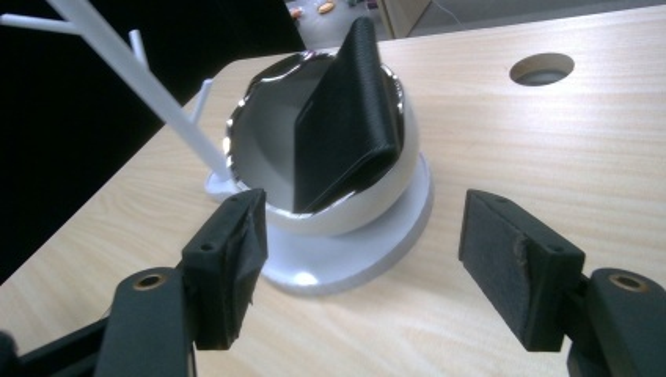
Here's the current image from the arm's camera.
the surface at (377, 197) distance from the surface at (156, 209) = 324 mm.
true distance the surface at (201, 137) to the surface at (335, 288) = 190 mm.
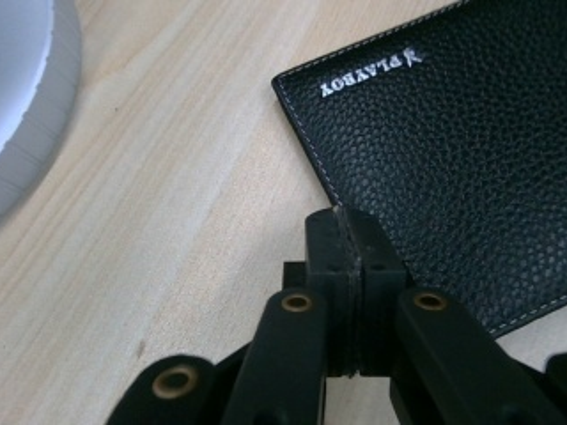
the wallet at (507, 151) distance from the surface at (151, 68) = 120 mm.
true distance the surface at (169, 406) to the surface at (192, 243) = 70 mm.
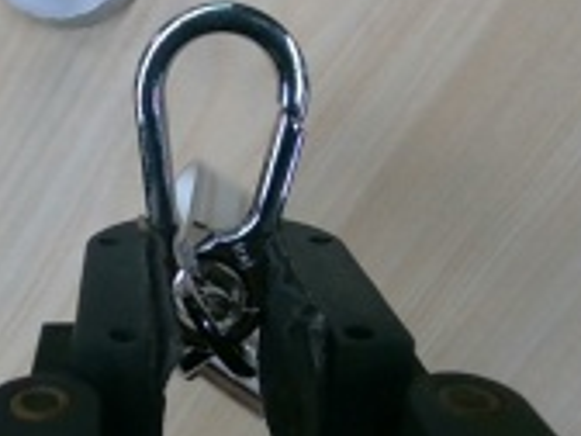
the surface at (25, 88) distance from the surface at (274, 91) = 96 mm.
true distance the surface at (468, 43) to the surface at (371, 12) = 35 mm.
